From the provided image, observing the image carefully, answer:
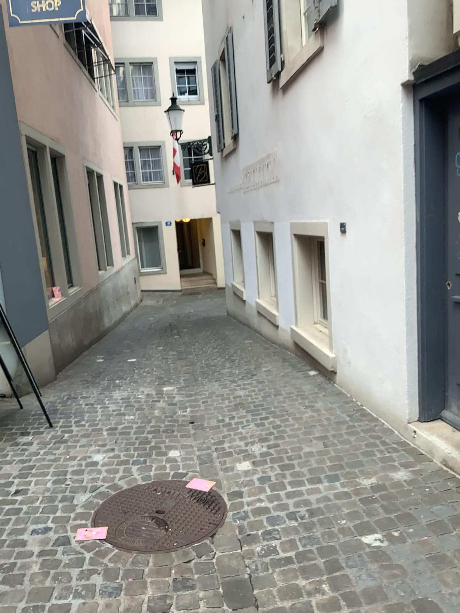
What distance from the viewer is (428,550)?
7.28 ft

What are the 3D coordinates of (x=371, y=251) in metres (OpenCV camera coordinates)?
(0.98, -0.33, 3.55)

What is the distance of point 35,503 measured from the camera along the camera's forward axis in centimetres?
283

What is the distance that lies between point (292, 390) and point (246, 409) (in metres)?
0.56

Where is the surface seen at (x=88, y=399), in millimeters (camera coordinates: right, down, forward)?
(-1264, 902, 4625)

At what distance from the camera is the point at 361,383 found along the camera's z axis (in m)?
3.94

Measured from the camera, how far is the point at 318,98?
4336mm

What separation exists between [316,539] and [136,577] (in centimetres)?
83

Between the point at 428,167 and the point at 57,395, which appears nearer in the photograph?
the point at 428,167

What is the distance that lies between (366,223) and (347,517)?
197cm

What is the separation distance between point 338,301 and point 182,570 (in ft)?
8.66

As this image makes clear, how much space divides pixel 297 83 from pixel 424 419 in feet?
11.0

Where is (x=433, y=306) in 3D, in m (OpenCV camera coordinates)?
(1.24, 0.04, 3.12)

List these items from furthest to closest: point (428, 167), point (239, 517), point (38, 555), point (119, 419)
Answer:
point (119, 419)
point (428, 167)
point (239, 517)
point (38, 555)

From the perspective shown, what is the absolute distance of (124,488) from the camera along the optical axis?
9.77 ft

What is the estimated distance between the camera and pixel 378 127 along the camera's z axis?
322 centimetres

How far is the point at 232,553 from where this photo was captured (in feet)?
7.73

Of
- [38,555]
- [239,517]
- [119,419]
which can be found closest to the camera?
[38,555]

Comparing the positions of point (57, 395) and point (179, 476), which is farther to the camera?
point (57, 395)

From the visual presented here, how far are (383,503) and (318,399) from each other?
5.24 feet

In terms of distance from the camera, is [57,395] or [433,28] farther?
[57,395]

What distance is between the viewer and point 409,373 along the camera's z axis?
3.21 meters

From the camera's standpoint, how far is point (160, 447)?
3537 millimetres
